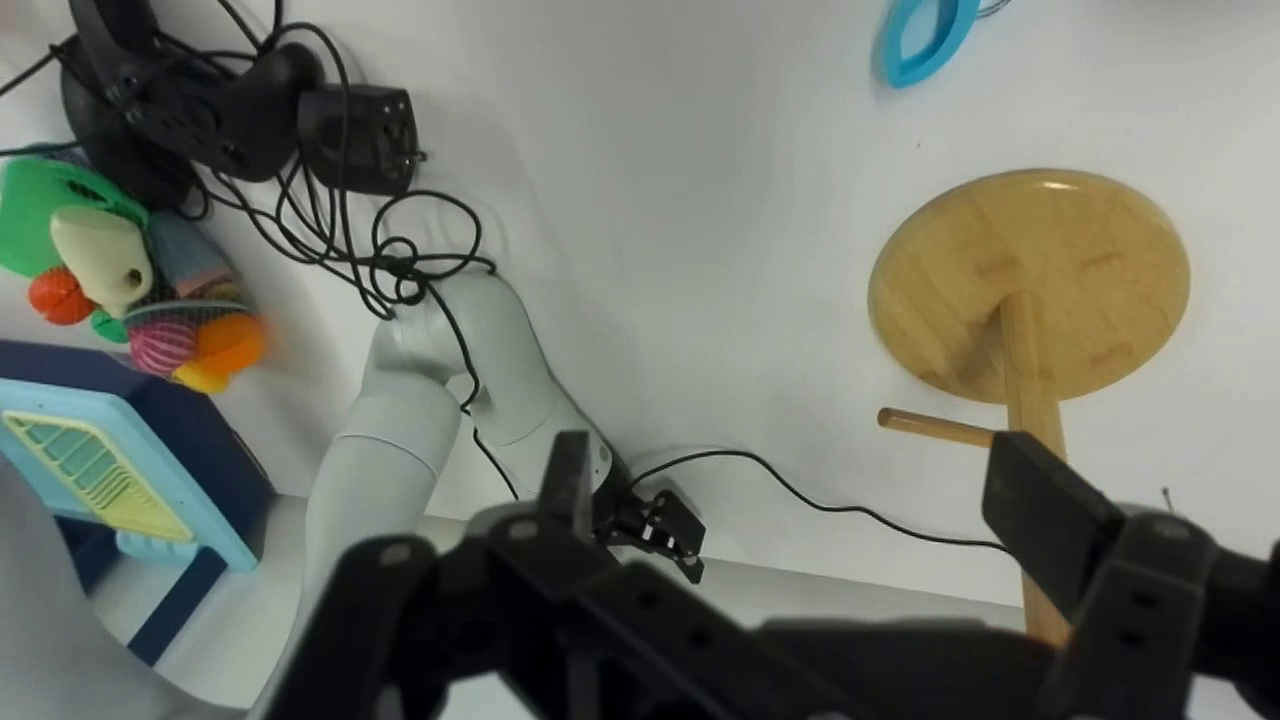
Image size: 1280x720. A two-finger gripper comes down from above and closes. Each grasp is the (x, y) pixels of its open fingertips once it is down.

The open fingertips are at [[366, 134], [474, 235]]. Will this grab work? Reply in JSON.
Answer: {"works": false, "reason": "finger_hits_object"}

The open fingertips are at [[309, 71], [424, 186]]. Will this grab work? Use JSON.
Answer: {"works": true}

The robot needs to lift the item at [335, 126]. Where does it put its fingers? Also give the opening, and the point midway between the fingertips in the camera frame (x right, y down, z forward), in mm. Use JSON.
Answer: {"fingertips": [[307, 74], [423, 185]], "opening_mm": 90, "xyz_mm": [-169, -142, 453]}

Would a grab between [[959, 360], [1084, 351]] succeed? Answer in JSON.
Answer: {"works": false, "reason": "misses"}

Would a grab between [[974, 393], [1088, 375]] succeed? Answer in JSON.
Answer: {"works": true}

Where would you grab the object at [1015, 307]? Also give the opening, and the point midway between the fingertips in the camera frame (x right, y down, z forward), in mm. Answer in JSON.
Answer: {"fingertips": [[970, 396], [1093, 372]], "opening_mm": 58, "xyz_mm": [196, 12, 373]}

